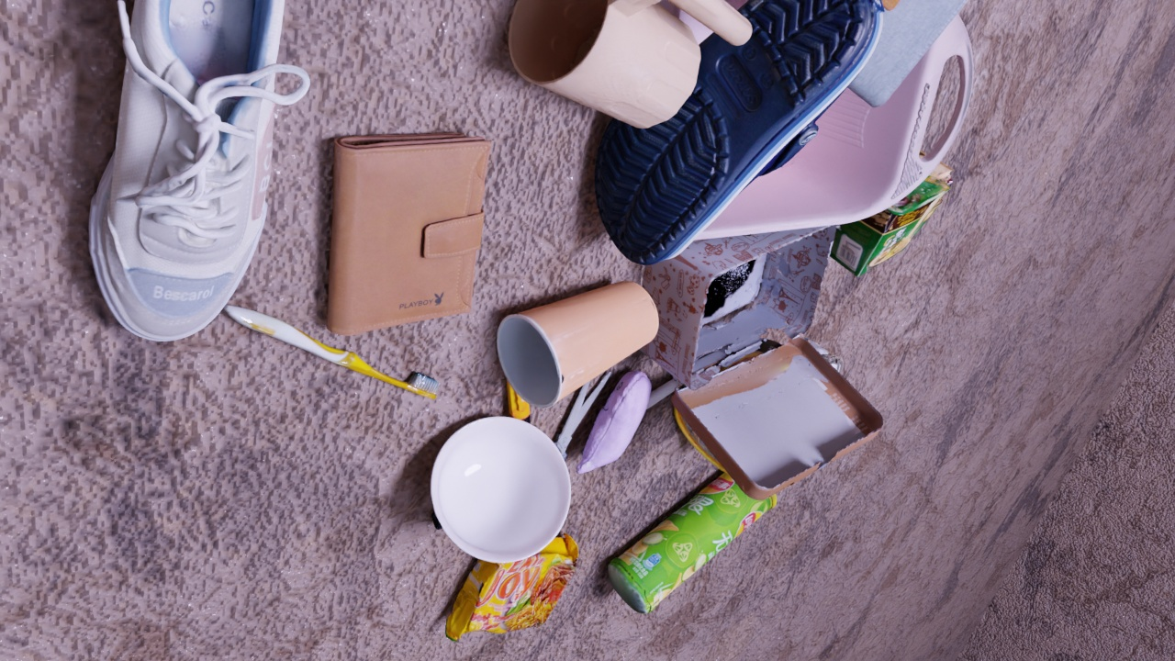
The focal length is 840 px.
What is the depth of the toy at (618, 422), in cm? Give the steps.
Endpoints: (640, 371), (587, 472)
Real size: about 11.0 cm
Size in the image = sqrt((640 - 587)^2 + (472 - 371)^2) = 114 px
Depth = focal length * real size / size in the image = 840 * 11.0 / 114 = 81.1 cm
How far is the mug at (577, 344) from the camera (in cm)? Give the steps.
Endpoints: (501, 368), (659, 320)
Real size: about 13.5 cm
Size in the image = sqrt((659 - 501)^2 + (368 - 320)^2) = 165 px
Depth = focal length * real size / size in the image = 840 * 13.5 / 165 = 68.7 cm
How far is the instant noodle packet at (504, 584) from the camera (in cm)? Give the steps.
Endpoints: (447, 636), (572, 538)
Real size: about 15.7 cm
Size in the image = sqrt((572 - 447)^2 + (636 - 538)^2) = 159 px
Depth = focal length * real size / size in the image = 840 * 15.7 / 159 = 82.9 cm
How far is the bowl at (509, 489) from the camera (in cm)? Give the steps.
Endpoints: (500, 416), (500, 563)
Real size: about 12.4 cm
Size in the image = 563 - 416 = 147 px
Depth = focal length * real size / size in the image = 840 * 12.4 / 147 = 70.9 cm
